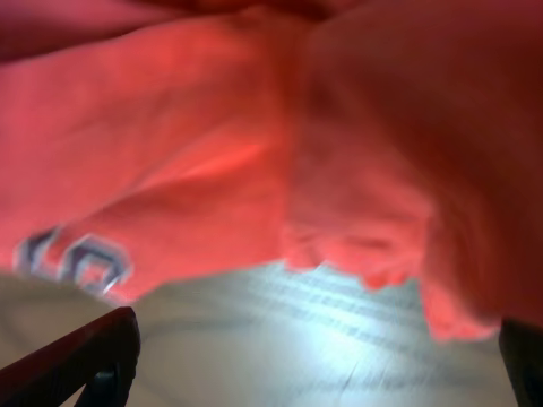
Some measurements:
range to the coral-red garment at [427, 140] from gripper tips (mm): 70
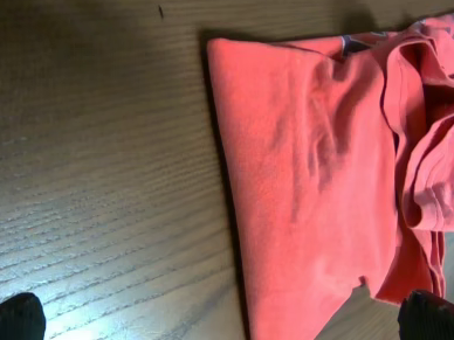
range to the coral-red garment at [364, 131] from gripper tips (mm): 171
